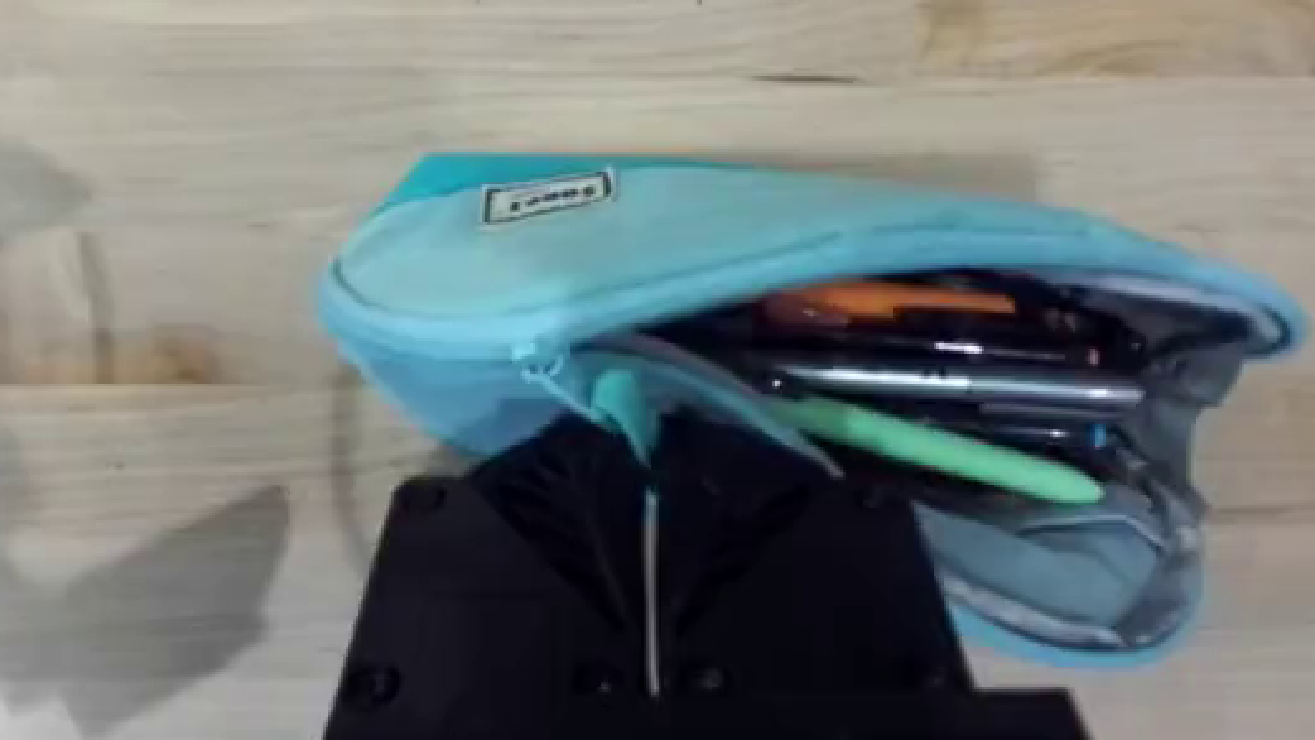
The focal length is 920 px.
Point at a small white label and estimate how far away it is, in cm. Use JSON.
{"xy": [546, 195], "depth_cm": 23.0}
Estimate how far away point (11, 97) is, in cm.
26.7
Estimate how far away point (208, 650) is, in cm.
28.2
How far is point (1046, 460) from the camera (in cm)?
23.6
